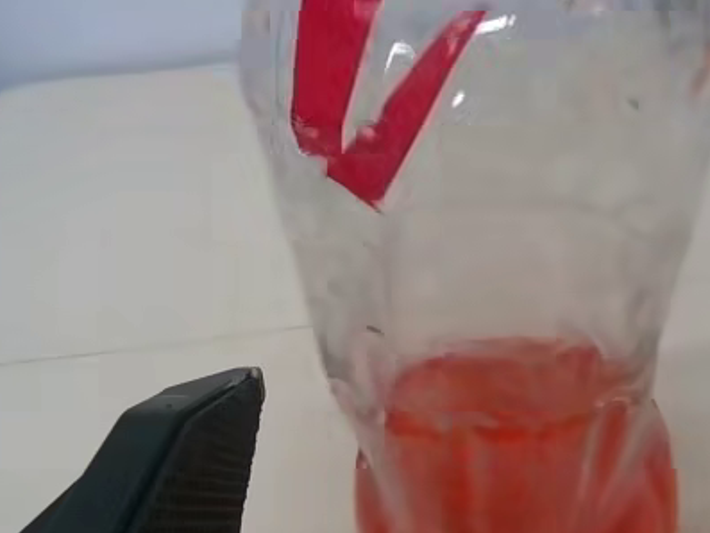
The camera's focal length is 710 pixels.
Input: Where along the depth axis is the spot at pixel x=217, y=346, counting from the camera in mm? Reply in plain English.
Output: The distance between the lens and the spot at pixel x=217, y=346 is 246 millimeters.
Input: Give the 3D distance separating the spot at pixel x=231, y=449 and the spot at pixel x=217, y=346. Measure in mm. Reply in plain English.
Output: The distance separating the spot at pixel x=231, y=449 and the spot at pixel x=217, y=346 is roughly 159 millimeters.
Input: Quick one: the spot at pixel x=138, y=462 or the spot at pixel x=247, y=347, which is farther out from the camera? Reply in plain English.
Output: Out of the spot at pixel x=247, y=347 and the spot at pixel x=138, y=462, the one further from the camera is the spot at pixel x=247, y=347.
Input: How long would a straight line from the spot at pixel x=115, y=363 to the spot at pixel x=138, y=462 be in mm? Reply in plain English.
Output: The estimated distance from the spot at pixel x=138, y=462 to the spot at pixel x=115, y=363 is 195 millimeters.
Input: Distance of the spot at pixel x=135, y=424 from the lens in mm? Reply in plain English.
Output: The picture puts the spot at pixel x=135, y=424 at a depth of 77 millimeters.
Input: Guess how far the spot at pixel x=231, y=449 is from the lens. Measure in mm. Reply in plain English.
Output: The spot at pixel x=231, y=449 has a depth from the camera of 90 millimeters.
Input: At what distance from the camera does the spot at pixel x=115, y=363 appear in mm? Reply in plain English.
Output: From the viewpoint of this photo, the spot at pixel x=115, y=363 is 254 millimeters away.
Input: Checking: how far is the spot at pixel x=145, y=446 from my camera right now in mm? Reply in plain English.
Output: Measured from the camera, the spot at pixel x=145, y=446 is 72 millimeters away.
